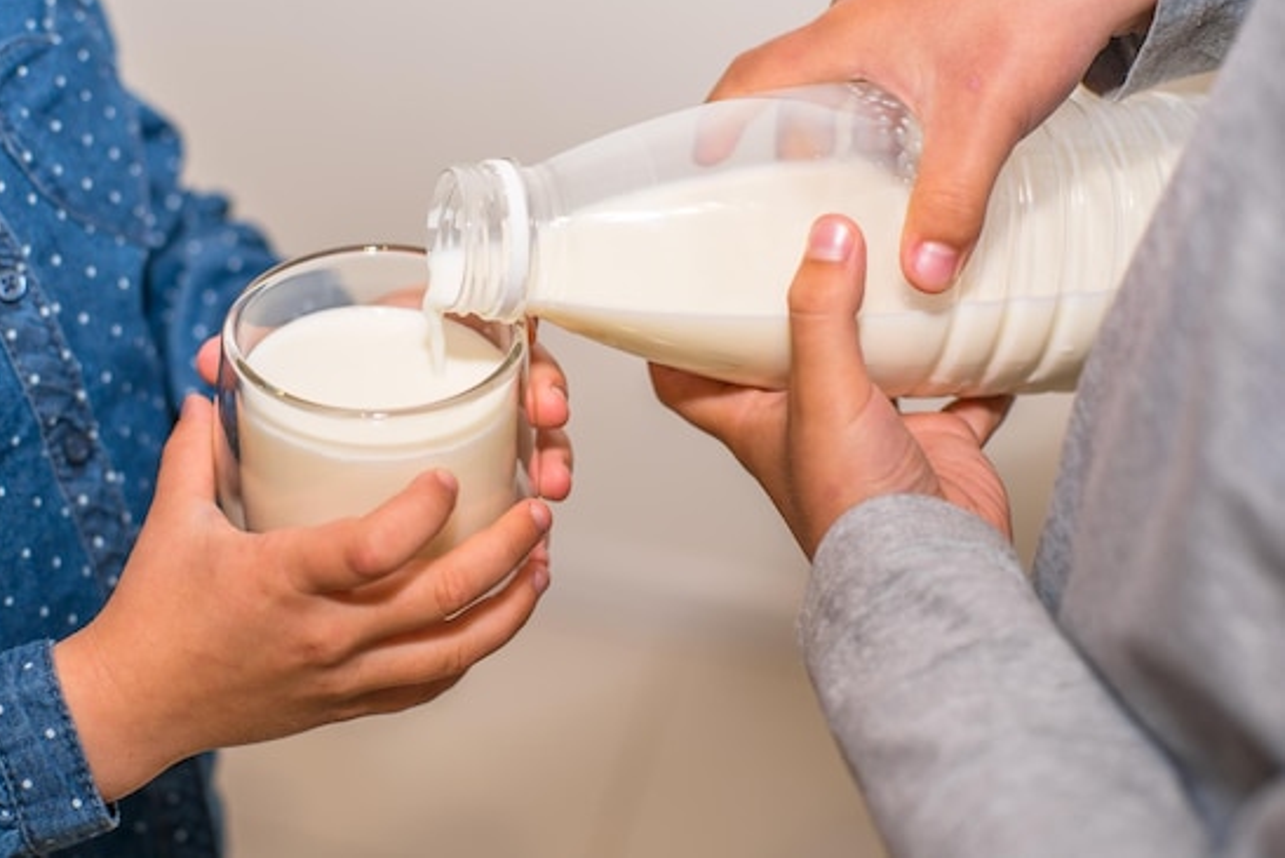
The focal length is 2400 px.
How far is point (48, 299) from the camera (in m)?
0.658
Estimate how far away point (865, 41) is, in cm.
62.0
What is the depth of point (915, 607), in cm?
51.4
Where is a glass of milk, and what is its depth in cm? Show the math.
Position in the image: (362, 396)
Opposite edges: (219, 381), (522, 412)
Size in pixels = sqrt((522 - 219)^2 + (412 - 381)^2) = 305 px
Physical size ≈ 7.5 cm
Depth = focal length * physical size / size in pixels = 2400 * 7.5 / 305 = 59.0 cm
